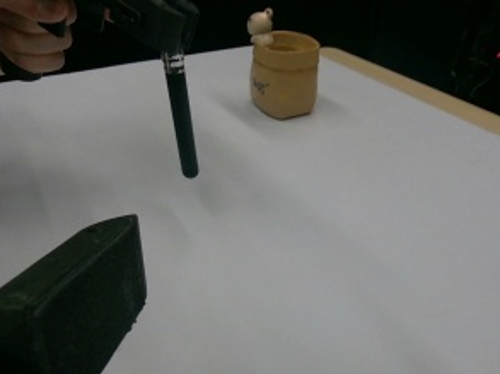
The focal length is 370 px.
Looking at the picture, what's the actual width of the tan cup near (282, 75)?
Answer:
around 7.2 cm
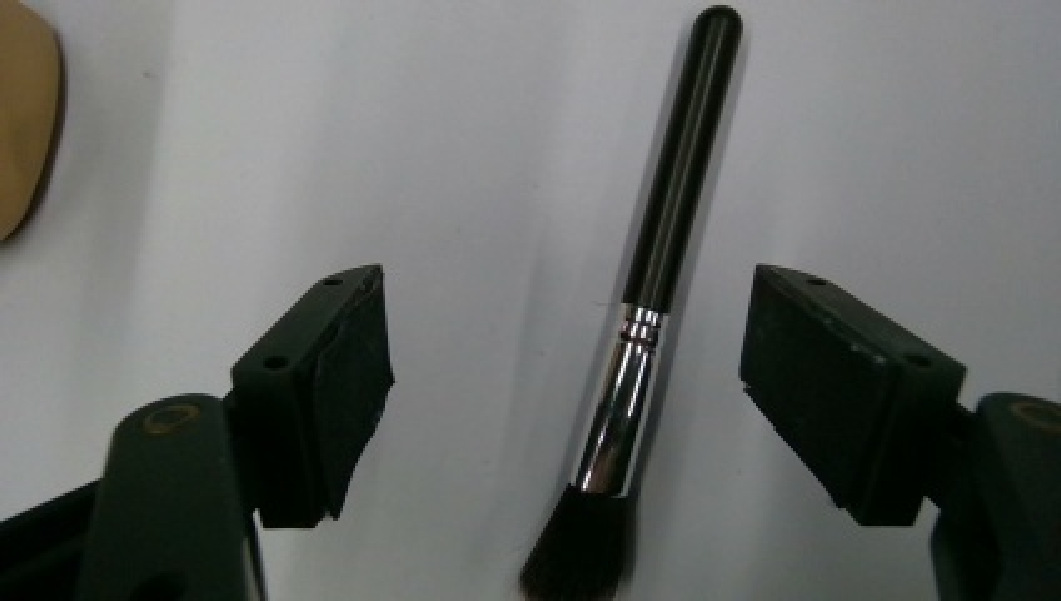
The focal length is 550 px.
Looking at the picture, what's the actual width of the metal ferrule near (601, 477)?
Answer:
around 1.2 cm
